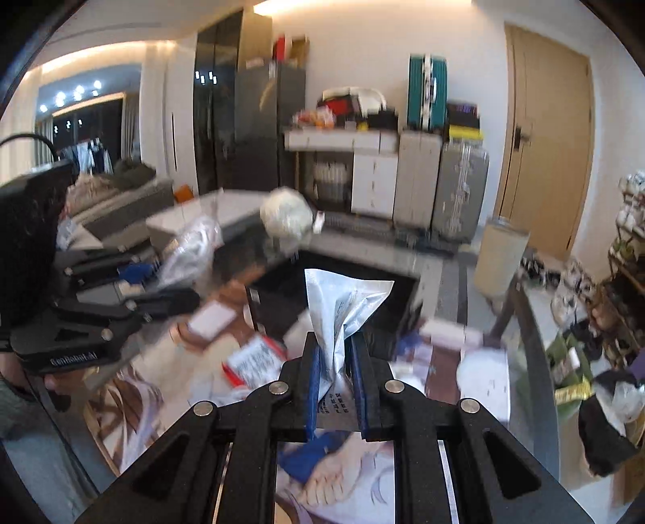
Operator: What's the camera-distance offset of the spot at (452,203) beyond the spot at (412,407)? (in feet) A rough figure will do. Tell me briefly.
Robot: Approximately 5 feet.
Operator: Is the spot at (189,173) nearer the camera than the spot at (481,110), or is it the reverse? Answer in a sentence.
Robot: The closer one is the spot at (481,110).
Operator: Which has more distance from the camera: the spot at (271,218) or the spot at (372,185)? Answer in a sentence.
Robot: My answer is the spot at (372,185).
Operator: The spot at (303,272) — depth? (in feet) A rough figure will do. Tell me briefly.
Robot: 1 foot.
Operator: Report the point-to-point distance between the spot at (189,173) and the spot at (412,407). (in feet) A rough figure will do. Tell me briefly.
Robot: Somewhere around 11 feet.
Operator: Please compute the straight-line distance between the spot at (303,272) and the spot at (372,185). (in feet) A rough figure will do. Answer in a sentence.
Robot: That's roughly 5 feet.
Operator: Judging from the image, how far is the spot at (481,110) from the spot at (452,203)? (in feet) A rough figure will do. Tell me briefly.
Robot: approx 3 feet
